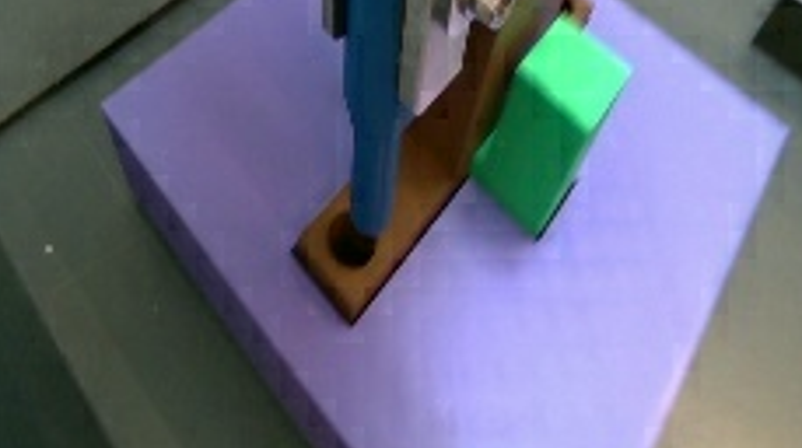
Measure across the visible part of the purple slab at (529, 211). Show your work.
Physical size: about 24.2 cm
Endpoints: (278, 390), (717, 77)
Apparent size = sqrt((717 - 278)^2 + (390 - 77)^2) = 539 px
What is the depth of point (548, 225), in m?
0.229
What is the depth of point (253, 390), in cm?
24.2
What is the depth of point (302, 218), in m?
0.222
